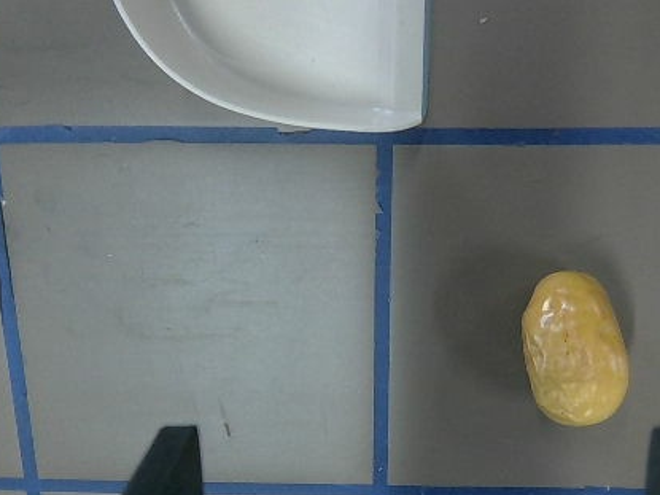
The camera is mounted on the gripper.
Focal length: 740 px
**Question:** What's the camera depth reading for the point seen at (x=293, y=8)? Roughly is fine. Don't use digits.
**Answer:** Four hundred thirty-eight millimetres.

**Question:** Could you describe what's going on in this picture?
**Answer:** A grey surface is divided into sections by strips of blue tape. A shiny yellow, potato-like object rests in the section on the right, and part of a white container with a curved side and a straight side shows at the top. Dark shapes, probably gripper fingers, poke in near the bottom corners.

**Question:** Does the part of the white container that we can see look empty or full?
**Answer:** The visible part of the white container looks empty.

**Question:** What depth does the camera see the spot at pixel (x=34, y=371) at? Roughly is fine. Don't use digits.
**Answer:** Four hundred eighty-one millimetres.

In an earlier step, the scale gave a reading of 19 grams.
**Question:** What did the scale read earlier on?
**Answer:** 19 grams

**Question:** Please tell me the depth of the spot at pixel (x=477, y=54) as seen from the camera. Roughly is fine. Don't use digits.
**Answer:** Four hundred thirty-three millimetres.

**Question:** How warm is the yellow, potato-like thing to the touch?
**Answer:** Can't tell from a photo.

